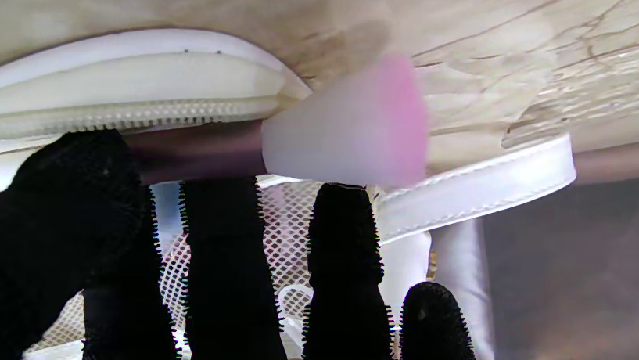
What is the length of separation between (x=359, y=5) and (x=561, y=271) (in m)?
0.453

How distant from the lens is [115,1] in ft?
0.212

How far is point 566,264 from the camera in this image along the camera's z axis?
45.1 cm

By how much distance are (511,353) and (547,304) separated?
60 mm

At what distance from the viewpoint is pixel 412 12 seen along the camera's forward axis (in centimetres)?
8.8

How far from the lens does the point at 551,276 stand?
17.91 inches

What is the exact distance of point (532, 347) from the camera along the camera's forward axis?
44.6 centimetres

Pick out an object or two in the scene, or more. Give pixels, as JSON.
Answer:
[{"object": "makeup brush", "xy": [342, 130]}]

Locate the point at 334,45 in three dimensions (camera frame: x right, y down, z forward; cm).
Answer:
(0.3, -2.9, 9.6)

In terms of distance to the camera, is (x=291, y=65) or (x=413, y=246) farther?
(x=413, y=246)

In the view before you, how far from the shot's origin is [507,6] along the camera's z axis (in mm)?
94

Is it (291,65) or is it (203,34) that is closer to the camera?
(203,34)

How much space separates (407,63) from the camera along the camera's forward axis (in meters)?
0.112

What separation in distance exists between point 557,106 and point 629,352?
332mm

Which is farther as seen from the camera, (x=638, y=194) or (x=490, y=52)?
(x=638, y=194)

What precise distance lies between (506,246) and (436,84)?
1.285 ft

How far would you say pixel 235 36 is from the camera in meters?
0.083

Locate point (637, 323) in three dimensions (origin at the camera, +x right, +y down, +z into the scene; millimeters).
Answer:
(287, 132, 417)
